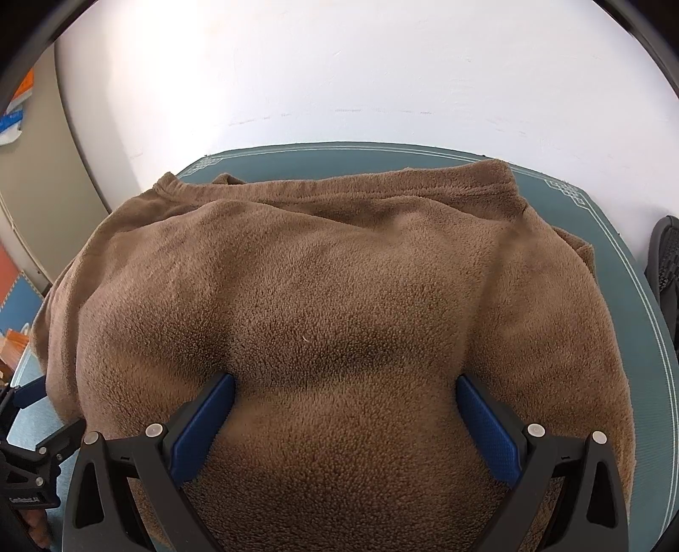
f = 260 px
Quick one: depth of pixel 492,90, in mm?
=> 279mm
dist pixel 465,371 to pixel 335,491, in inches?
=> 3in
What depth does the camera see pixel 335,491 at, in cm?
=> 7cm
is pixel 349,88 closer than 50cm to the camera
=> Yep
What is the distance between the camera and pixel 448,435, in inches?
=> 3in
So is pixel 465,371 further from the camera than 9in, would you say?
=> Nope
